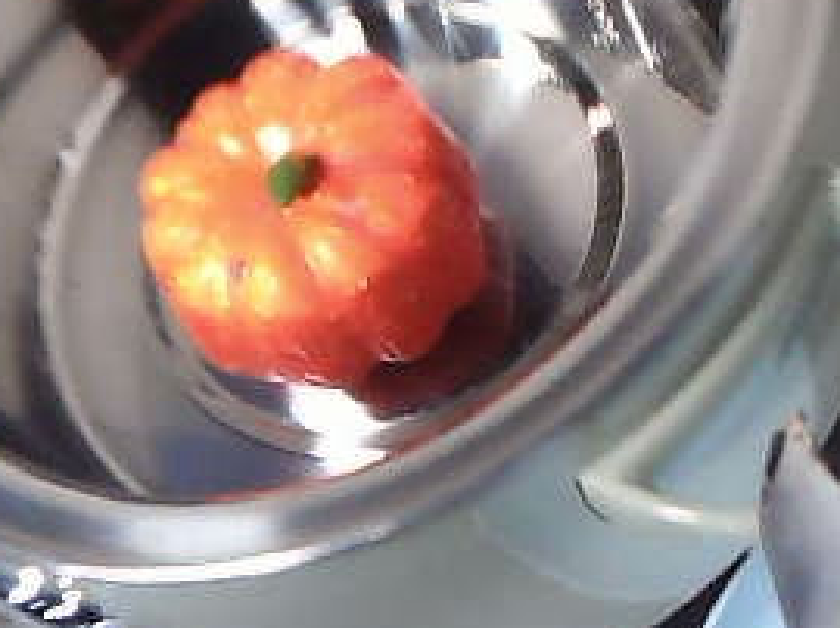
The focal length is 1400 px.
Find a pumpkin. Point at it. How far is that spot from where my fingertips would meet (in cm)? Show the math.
Where the fingertips would meet: pixel (278, 468), depth ≈ 13.4 cm
Pumpkin: pixel (312, 216), depth ≈ 30.4 cm
Forward = object depth - fingertip depth = 30.4 - 13.4 = 17.0 cm
Right of the fingertips ≈ 0.7 cm
Down from the fingertips ≈ -2.2 cm
Straight-line distance = √(forward² + right² + down²) = √(17.0² + 0.7² + (-2.2)²) = 17.2 cm
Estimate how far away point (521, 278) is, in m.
0.346
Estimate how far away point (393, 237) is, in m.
0.299
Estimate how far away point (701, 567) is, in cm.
29.6
